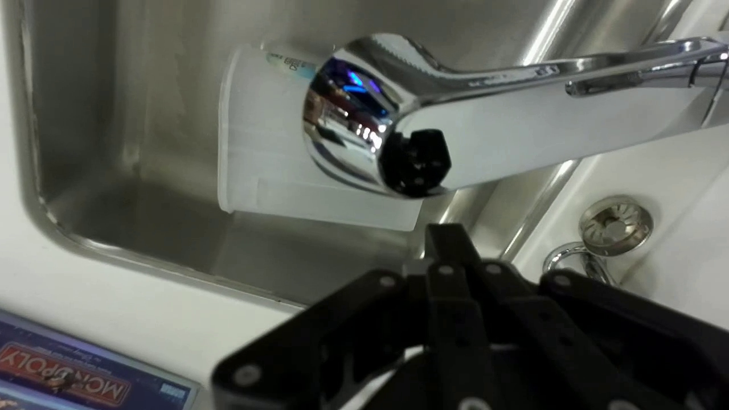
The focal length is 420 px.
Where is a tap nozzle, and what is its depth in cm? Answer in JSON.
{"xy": [512, 109], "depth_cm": 13.5}
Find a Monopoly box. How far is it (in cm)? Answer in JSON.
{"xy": [74, 370], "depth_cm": 42.5}
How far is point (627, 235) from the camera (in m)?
0.353
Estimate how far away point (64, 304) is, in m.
0.428
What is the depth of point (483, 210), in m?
0.471
